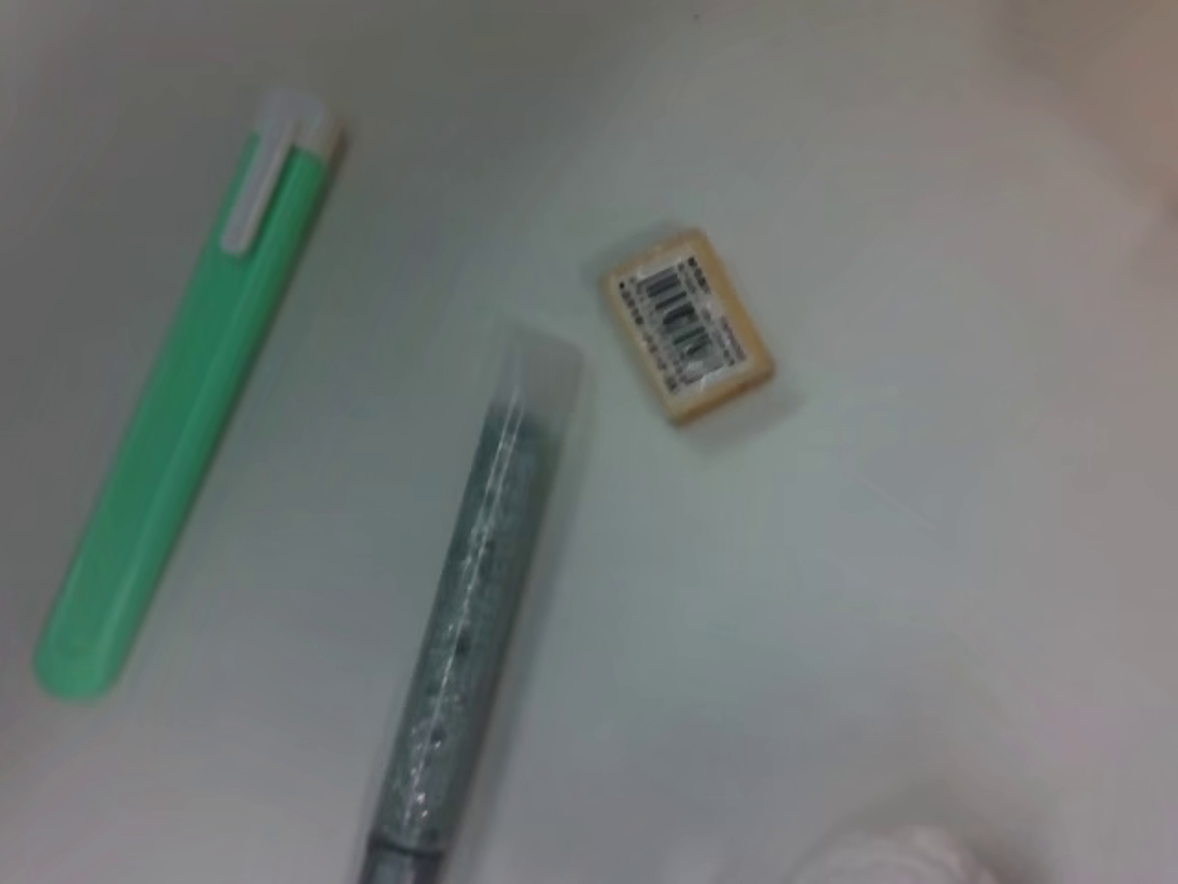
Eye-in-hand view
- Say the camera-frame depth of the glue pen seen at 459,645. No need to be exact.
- 20cm
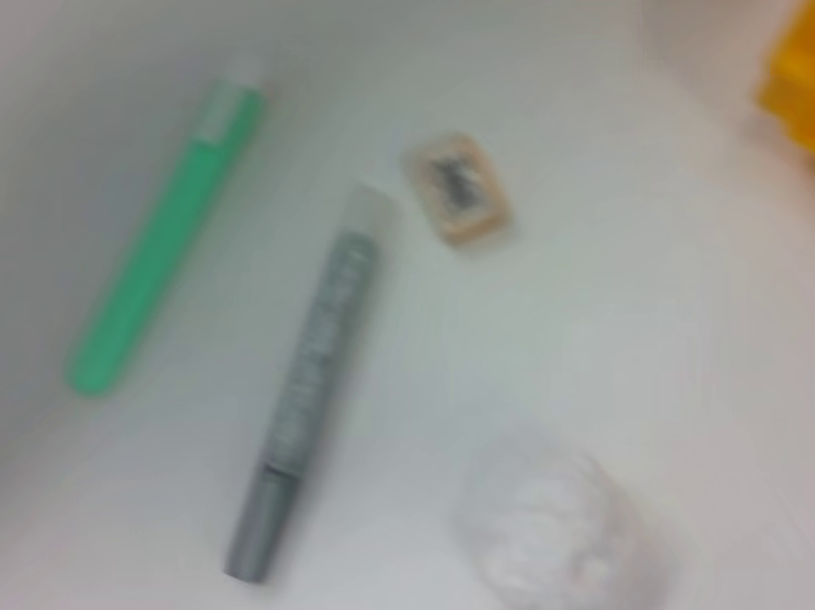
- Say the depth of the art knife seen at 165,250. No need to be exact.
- 31cm
